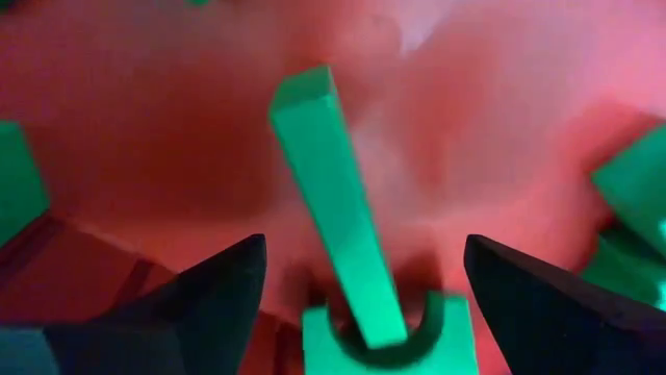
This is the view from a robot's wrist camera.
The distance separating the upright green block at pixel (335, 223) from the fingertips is 1 in.
